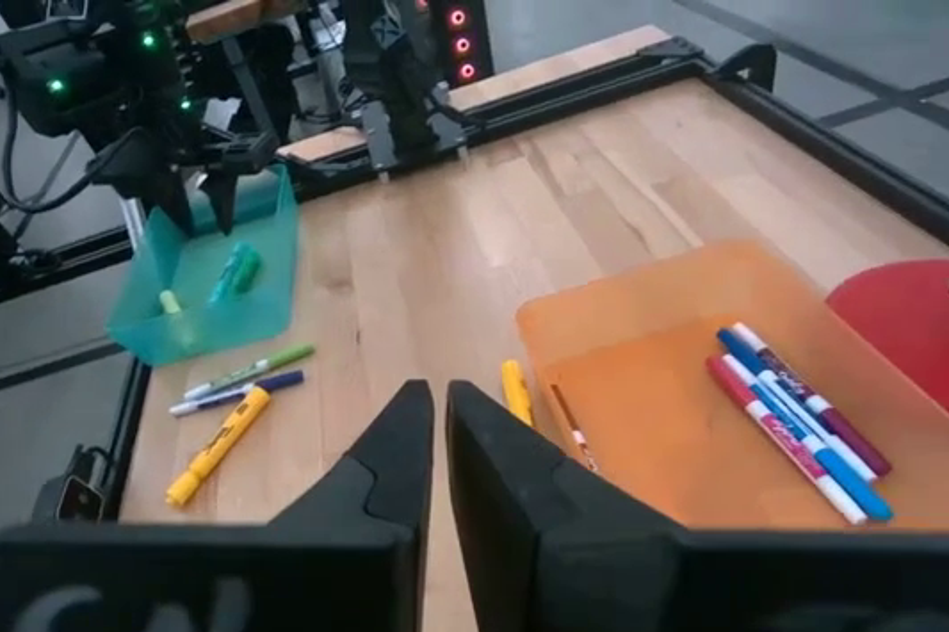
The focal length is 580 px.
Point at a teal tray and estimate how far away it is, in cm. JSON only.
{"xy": [177, 264], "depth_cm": 76.3}
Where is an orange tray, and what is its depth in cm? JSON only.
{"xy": [620, 340], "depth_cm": 47.0}
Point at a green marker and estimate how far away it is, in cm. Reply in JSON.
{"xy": [291, 355], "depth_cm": 57.3}
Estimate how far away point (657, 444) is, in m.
0.405
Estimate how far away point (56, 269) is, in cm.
84.1
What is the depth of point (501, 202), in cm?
66.1
